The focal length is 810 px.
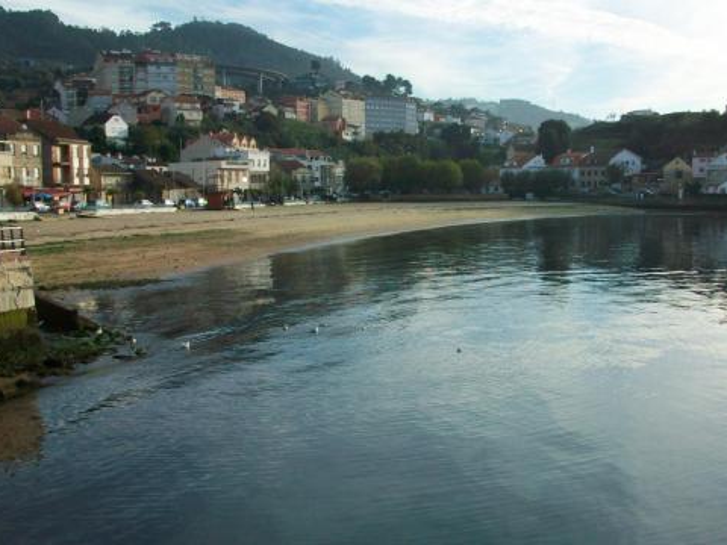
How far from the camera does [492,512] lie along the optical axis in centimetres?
998

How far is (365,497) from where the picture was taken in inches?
412

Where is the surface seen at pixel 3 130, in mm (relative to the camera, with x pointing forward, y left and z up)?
(73875, 32565, 12825)

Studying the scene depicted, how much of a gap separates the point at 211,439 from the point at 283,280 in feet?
62.0

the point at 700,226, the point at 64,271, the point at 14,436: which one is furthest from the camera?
the point at 700,226

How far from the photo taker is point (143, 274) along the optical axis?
31337 mm

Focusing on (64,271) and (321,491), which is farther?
(64,271)

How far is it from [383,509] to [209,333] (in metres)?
11.4

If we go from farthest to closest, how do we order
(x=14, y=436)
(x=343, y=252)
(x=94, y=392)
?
1. (x=343, y=252)
2. (x=94, y=392)
3. (x=14, y=436)

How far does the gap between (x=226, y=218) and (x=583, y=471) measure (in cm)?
6072

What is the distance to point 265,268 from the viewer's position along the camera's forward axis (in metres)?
35.7

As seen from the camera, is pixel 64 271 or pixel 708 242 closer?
pixel 64 271

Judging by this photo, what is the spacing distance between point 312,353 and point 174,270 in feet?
53.0

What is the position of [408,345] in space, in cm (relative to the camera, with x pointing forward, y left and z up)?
(1964, -109, -179)

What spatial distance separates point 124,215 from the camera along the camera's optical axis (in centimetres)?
6814

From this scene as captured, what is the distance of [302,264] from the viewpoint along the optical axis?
37904mm

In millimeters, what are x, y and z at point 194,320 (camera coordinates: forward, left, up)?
(22326, 4640, -1312)

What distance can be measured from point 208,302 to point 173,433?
42.0 feet

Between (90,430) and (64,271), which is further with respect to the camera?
(64,271)

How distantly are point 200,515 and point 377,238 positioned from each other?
4700 centimetres

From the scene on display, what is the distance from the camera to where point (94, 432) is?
13076mm

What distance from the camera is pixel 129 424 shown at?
13458mm

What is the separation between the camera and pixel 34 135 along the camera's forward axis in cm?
7704
